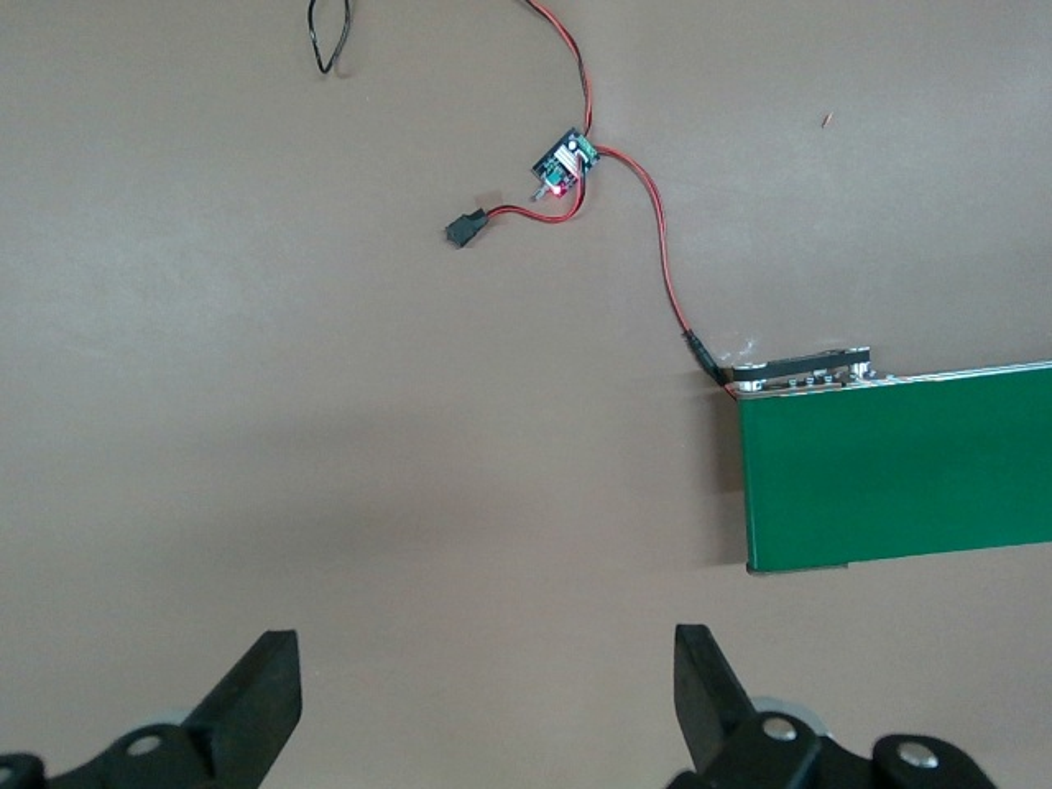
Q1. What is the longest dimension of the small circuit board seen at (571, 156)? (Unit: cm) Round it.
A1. My estimate is 7 cm.

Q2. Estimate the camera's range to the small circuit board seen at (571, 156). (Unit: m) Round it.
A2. Looks like 0.54 m.

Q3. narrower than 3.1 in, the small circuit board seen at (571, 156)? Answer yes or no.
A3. yes

